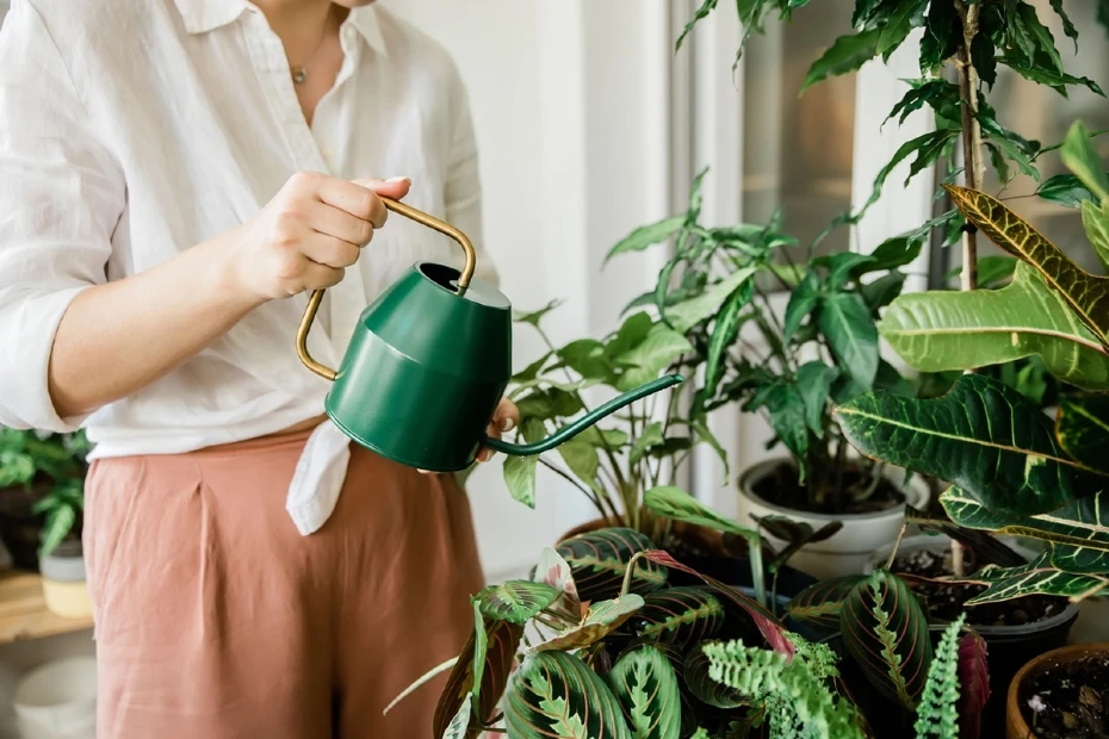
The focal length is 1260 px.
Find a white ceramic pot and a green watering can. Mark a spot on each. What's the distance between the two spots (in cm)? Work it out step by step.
White ceramic pot: at (844, 539), depth ≈ 149.5 cm
Green watering can: at (433, 366), depth ≈ 100.8 cm
Difference in the image plane ≈ 48.5 cm
Depth difference = 149.5 - 100.8 = 48.7 cm
Total distance = √(difference in the image plane² + depth difference²) = √(48.5² + 48.7²) = 68.7 cm
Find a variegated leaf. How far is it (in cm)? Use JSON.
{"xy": [972, 443], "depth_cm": 98.3}
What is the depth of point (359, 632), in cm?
133.2
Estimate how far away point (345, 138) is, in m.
1.339
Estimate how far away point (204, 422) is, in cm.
125.5
